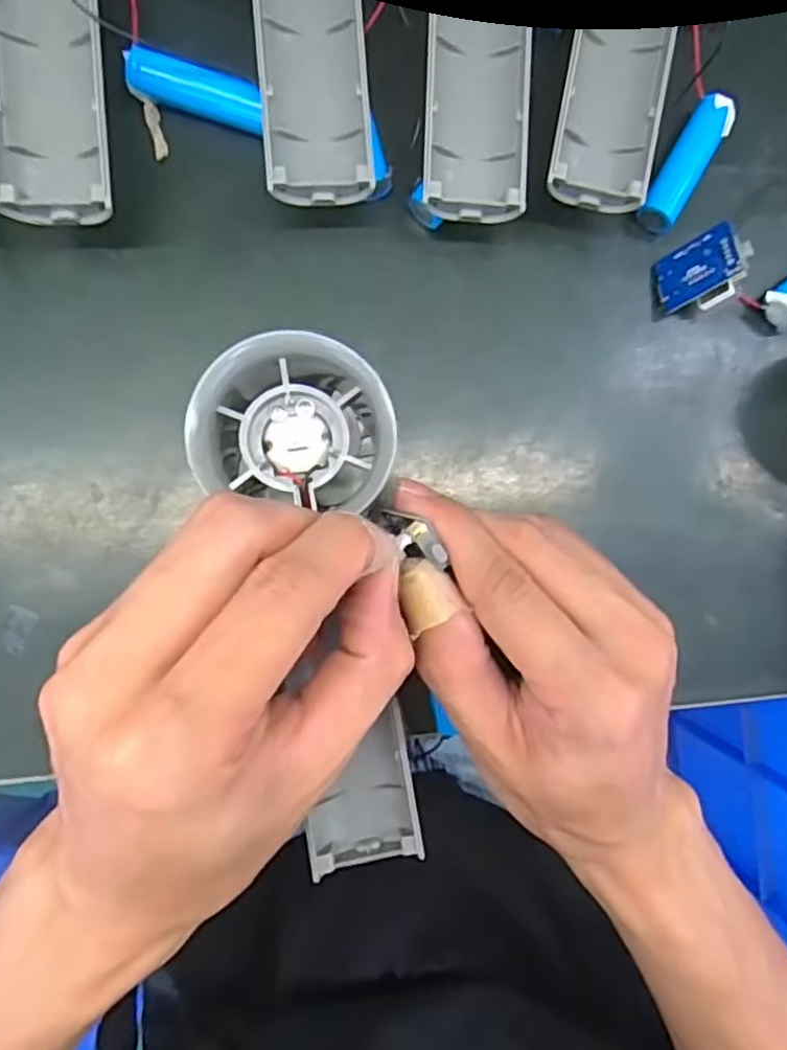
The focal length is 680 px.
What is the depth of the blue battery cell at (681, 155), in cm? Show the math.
Opposite edges: (728, 95), (647, 230)
Actual span ~ 5.9 cm
Apparent span = sqrt((728 - 647)**2 + (230 - 95)**2) = 157 px
Depth = focal length * actual span / apparent span = 680 * 5.9 / 157 = 25.6 cm
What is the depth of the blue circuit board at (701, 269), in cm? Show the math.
Opposite edges: (653, 304), (751, 246)
Actual span ~ 4.1 cm
Apparent span = sqrt((751 - 653)**2 + (304 - 246)**2) = 114 px
Depth = focal length * actual span / apparent span = 680 * 4.1 / 114 = 24.5 cm
